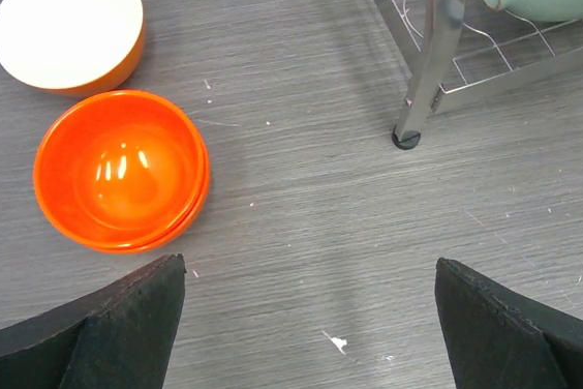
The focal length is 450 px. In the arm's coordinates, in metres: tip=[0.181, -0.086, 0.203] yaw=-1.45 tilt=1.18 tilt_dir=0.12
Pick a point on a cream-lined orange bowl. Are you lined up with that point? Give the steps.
Cream-lined orange bowl: at (68, 34)
Where the gripper would land if it went straight down: (313, 317)
Gap right in the image ≈ -0.193 m
Gap up in the image ≈ 0.214 m
Image right, in the arm's axes = (cos(yaw), sin(yaw)) = (cos(-1.45), sin(-1.45)) = (0.121, -0.993)
Image up, in the arm's axes = (-sin(yaw), cos(yaw)) = (0.993, 0.121)
Move = gap right · image right + gap up · image up = -0.193 · (0.121, -0.993) + 0.214 · (0.993, 0.121) = (0.189, 0.218) m
New position = tip + move = (0.181, -0.086) + (0.189, 0.218) = (0.370, 0.132) m
Distance to move = √(0.189² + 0.218²) = 0.289 m
Lined up (within 0.02 m)? 0.289 ≥ 0.02, so no
